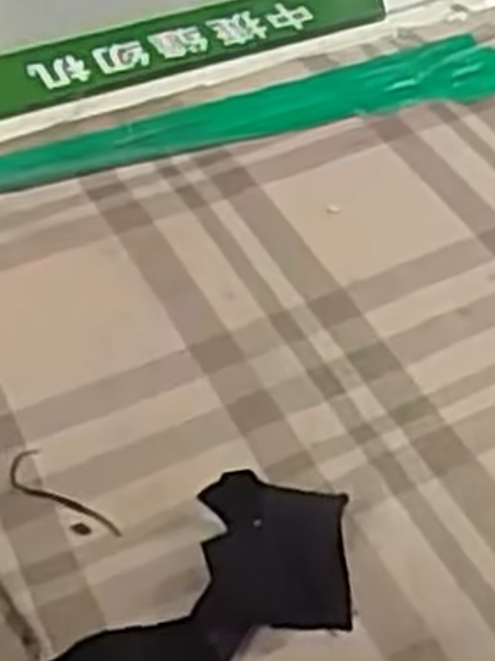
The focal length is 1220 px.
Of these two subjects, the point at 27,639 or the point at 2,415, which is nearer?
the point at 27,639

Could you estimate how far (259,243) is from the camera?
2.011 feet

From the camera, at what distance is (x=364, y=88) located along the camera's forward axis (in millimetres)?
714

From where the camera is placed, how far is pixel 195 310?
0.578 meters

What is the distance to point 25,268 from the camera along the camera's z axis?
1.962 ft

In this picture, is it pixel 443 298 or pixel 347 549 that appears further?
pixel 443 298

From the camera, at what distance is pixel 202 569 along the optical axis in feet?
1.560

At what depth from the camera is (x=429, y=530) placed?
1.616 ft

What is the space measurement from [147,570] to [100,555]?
0.066 feet

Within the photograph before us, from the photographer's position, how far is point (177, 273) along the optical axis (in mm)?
597

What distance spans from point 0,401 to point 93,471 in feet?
0.184

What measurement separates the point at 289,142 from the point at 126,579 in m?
0.283

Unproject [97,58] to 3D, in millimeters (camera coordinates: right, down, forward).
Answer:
(-91, -163, 726)

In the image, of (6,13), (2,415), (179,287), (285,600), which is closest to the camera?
(285,600)

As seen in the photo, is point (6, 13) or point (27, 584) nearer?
point (27, 584)

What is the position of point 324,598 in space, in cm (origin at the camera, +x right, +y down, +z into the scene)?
(2.8, 9.7, 45.8)

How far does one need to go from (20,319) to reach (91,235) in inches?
2.55

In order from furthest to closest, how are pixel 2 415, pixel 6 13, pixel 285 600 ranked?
1. pixel 6 13
2. pixel 2 415
3. pixel 285 600

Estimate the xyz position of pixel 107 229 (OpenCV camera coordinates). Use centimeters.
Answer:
(-7.0, -5.1, 61.7)

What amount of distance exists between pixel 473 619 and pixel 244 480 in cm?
10.0

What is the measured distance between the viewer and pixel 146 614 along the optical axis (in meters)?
0.464

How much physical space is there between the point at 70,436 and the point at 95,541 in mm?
52

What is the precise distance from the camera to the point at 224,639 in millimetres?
449
